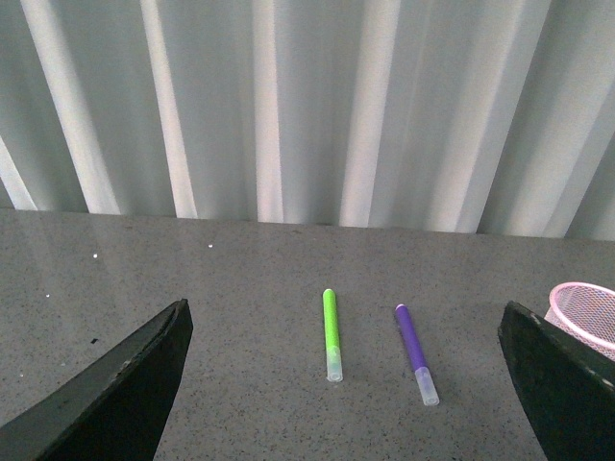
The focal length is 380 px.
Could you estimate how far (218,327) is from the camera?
0.452 metres

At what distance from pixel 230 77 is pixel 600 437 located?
0.600m

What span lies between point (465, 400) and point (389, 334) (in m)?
0.107

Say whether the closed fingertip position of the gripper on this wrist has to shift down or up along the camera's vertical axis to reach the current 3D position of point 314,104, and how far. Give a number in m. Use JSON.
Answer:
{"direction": "up", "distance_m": 0.224}

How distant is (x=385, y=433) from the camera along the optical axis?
34.7 cm

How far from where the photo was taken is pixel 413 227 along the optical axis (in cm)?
71.6

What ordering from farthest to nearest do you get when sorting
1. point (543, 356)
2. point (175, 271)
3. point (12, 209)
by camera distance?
point (12, 209)
point (175, 271)
point (543, 356)

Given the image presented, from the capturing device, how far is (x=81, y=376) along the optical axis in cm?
6.9

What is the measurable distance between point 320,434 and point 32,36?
24.98 inches

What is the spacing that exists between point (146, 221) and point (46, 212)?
0.185 m

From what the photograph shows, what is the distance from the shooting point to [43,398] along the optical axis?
1.196ft

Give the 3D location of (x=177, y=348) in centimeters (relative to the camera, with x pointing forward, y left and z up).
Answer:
(9.1, 3.1, -2.7)

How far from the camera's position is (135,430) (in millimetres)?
74

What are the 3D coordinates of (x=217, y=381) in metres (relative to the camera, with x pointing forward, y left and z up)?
(0.389, 0.091, -0.148)

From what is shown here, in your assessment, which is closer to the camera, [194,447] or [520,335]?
[520,335]

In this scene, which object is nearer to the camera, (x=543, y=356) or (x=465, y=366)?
(x=543, y=356)

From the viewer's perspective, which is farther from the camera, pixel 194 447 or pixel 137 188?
pixel 137 188

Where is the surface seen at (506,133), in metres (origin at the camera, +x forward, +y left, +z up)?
(0.587, -0.308, 0.159)

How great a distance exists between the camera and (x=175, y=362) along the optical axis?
90 millimetres

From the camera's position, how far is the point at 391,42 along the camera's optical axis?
509 millimetres

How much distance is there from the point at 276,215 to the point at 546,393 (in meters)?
0.598

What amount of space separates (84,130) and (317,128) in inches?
14.35

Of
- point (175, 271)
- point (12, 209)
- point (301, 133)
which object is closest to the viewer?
point (175, 271)

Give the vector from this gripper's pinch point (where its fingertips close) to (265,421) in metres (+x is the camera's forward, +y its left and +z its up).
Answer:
(0.252, 0.047, -0.150)

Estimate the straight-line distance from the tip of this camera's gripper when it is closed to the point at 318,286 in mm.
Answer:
430

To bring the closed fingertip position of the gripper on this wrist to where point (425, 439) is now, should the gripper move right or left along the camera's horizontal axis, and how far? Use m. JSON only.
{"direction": "right", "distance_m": 0.098}

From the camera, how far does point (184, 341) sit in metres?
0.096
